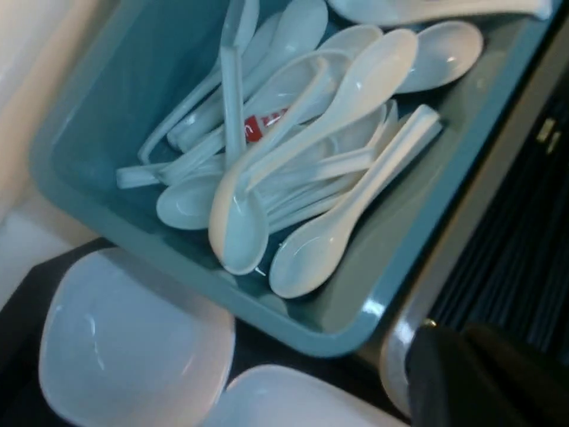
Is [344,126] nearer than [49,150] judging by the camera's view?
No

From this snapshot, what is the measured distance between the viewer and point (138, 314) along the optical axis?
379 millimetres

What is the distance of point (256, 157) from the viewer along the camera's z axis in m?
0.366

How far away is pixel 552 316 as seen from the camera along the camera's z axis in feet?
1.314

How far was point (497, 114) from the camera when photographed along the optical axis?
1.111 feet

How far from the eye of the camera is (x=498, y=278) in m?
0.402

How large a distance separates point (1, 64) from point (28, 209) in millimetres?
154

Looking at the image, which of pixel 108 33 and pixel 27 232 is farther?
pixel 27 232

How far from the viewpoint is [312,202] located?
39.2 centimetres

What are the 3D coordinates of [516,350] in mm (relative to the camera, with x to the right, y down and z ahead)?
(39, 23, 91)

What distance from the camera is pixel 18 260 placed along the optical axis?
38.6 centimetres

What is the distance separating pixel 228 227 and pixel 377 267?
3.95 inches

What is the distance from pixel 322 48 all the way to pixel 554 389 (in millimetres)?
341

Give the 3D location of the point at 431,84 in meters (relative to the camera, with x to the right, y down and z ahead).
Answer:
(0.104, -0.092, 0.391)

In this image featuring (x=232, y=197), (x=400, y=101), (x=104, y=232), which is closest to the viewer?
(x=104, y=232)

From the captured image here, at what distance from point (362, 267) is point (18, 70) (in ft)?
0.732

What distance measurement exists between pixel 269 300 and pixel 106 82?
0.566ft

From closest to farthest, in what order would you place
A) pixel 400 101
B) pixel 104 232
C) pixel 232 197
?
1. pixel 104 232
2. pixel 232 197
3. pixel 400 101

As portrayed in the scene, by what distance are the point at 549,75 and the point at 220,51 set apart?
0.707 ft

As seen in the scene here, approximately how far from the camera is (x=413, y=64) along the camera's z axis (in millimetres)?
380

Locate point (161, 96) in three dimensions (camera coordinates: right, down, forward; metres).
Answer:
(-0.093, -0.088, 0.403)

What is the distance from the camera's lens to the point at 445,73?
1.267ft
